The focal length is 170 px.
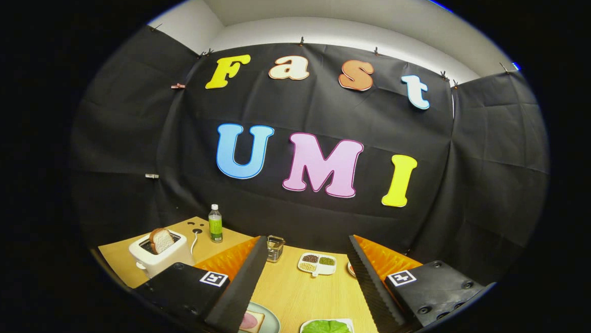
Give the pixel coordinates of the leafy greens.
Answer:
(326, 332)

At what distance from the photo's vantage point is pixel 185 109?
0.90 meters

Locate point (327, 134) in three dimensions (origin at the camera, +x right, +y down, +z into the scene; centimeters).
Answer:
(14.7, -17.2, 76.1)

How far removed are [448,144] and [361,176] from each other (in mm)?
617

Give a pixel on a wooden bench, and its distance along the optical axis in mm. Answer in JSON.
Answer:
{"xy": [296, 291], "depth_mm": 403}

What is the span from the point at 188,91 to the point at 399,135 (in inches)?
55.04

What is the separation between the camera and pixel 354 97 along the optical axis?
0.74 meters

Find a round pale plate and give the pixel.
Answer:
[272,323]

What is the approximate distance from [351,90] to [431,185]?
2.398ft

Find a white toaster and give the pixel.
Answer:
(160,258)

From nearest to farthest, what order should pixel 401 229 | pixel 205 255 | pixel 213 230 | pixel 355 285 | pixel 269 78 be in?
1. pixel 355 285
2. pixel 205 255
3. pixel 213 230
4. pixel 401 229
5. pixel 269 78

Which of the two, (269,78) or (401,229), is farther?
(269,78)

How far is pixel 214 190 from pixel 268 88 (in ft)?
2.31

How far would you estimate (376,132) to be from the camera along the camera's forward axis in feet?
2.39

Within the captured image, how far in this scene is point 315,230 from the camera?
766mm

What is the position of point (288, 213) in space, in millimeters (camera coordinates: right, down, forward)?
(-37, 260, 786)

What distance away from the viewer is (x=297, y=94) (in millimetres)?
785

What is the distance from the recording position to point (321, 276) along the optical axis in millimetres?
500

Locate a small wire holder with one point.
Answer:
(274,247)

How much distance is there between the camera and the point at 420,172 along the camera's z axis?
691 millimetres

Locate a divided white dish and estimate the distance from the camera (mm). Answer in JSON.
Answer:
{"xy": [317, 264], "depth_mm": 566}

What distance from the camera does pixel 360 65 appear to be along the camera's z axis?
0.74m
